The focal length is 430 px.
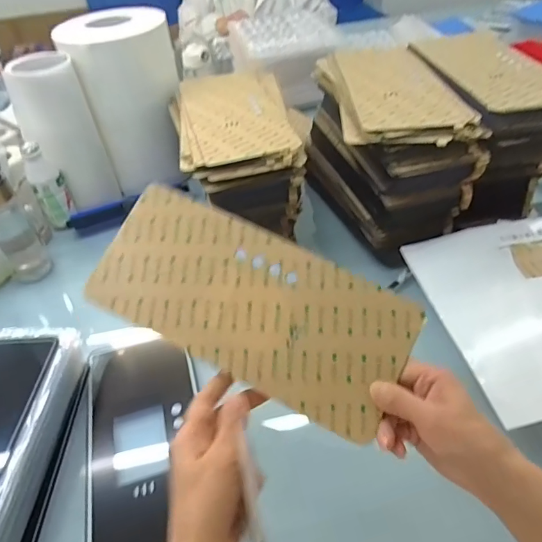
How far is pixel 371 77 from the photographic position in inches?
24.98

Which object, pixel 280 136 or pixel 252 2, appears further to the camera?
pixel 252 2

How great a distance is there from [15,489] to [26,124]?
0.551 m

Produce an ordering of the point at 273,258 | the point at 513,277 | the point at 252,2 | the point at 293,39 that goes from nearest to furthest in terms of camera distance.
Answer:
the point at 273,258, the point at 513,277, the point at 293,39, the point at 252,2

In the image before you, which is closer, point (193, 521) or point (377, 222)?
point (193, 521)

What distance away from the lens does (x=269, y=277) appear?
15.29 inches

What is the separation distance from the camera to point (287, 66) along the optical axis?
0.941m

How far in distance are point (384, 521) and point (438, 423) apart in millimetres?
245

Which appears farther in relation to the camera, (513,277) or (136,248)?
(513,277)

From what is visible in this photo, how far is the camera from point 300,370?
0.364 m

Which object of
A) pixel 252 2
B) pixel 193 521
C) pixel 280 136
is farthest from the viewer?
pixel 252 2

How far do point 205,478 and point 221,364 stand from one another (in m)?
0.093

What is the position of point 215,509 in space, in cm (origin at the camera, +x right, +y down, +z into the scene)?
(-4.0, 17.0, 30.6)

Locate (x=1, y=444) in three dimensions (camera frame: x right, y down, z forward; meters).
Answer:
(-0.268, 0.173, 0.428)

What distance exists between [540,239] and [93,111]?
71.1cm

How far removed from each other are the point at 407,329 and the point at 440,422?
0.079 meters

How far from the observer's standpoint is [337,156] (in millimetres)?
692

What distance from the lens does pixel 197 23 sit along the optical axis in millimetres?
1530

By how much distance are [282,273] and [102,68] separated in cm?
53.9

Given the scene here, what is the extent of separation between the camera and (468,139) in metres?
0.527

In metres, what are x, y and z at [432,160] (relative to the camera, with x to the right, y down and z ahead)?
(0.200, -0.137, 0.534)

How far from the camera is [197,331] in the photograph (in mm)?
380

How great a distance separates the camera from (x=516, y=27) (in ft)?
3.741
